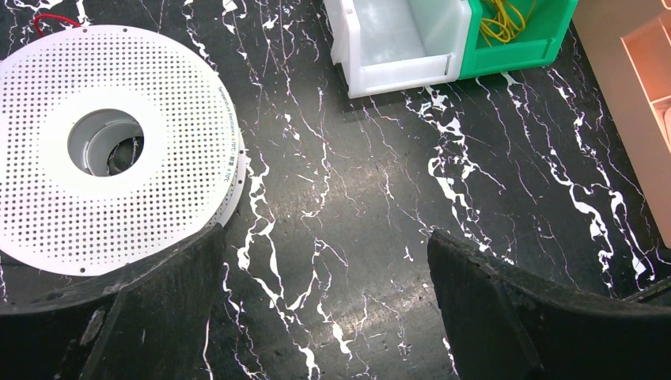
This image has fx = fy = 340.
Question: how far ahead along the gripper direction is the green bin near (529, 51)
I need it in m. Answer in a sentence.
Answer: In the pointing direction, the distance still to close between the jaws and the green bin near (529, 51) is 0.267 m.

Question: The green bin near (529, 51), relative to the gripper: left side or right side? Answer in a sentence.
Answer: To grasp the green bin near (529, 51), the jaws have to slide right.

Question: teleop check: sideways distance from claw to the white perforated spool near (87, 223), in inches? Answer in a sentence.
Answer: Compared with the fingertips, the white perforated spool near (87, 223) sits off to the side by 6.8 in left.

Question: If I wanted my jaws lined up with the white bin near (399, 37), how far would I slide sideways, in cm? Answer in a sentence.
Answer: With respect to the gripper tips, the lateral displacement of the white bin near (399, 37) is 8.2 cm right.

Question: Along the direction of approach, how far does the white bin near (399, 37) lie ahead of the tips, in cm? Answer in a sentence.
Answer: Measured along the approach axis, the fingertips are short of the white bin near (399, 37) by 30.3 cm.

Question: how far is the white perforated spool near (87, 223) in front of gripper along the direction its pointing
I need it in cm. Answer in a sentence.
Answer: The gripper's remaining advance to be level with the white perforated spool near (87, 223) is 5.7 cm.

